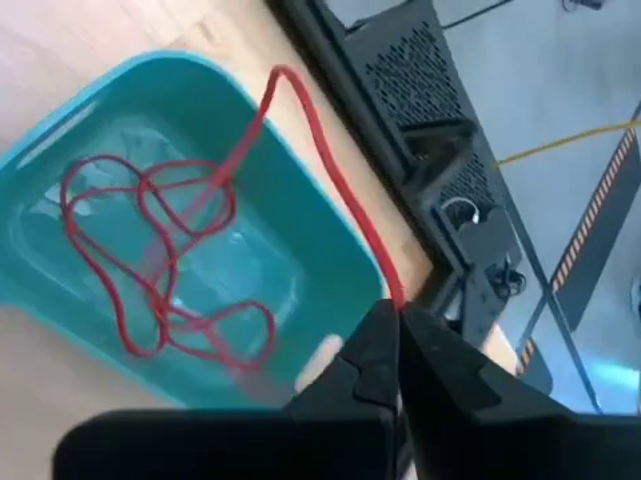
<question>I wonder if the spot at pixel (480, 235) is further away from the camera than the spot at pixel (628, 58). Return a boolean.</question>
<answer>False</answer>
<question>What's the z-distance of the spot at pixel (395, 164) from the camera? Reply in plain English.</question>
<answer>27.2 centimeters from the camera.</answer>
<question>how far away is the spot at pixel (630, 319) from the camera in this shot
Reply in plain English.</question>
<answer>307.5 centimeters from the camera.</answer>
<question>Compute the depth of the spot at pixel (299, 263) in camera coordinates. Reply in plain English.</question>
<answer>It's 24.3 centimeters away.</answer>
